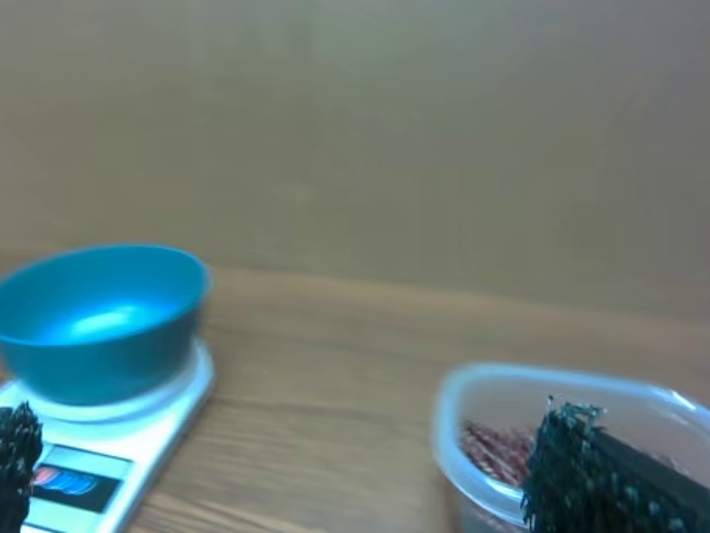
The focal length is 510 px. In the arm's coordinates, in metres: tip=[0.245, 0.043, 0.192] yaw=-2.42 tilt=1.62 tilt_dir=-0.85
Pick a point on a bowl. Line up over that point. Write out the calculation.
Bowl: pixel (86, 320)
Spot straight below the gripper: below the image
Error right in the image: about -0.180 m
Error up in the image: about 0.319 m
Image right, in the arm's axes = (cos(yaw), sin(yaw)) = (cos(-2.42), sin(-2.42)) = (-0.751, -0.661)
Image up, in the arm's axes = (-sin(yaw), cos(yaw)) = (0.661, -0.751)
Move = error right * image right + error up * image up = -0.180 * (-0.751, -0.661) + 0.319 * (0.661, -0.751) = (0.346, -0.121) m
New position = tip + move = (0.245, 0.043) + (0.346, -0.121) = (0.591, -0.078) m
Distance to move = sqrt(0.346^2 + (-0.121)^2) = 0.367 m
Lined up before moving (within 0.02 m)? 0.367 >= 0.02, so no
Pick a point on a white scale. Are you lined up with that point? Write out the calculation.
White scale: pixel (112, 441)
Spot straight below the gripper: below the image
Error right in the image: about -0.121 m
Error up in the image: about 0.197 m
Image right, in the arm's axes = (cos(yaw), sin(yaw)) = (cos(-2.42), sin(-2.42)) = (-0.751, -0.661)
Image up, in the arm's axes = (-sin(yaw), cos(yaw)) = (0.661, -0.751)
Move = error right * image right + error up * image up = -0.121 * (-0.751, -0.661) + 0.197 * (0.661, -0.751) = (0.221, -0.068) m
New position = tip + move = (0.245, 0.043) + (0.221, -0.068) = (0.466, -0.025) m
Distance to move = sqrt(0.221^2 + (-0.068)^2) = 0.231 m
Lined up (within 0.02 m)? 0.231 >= 0.02, so no
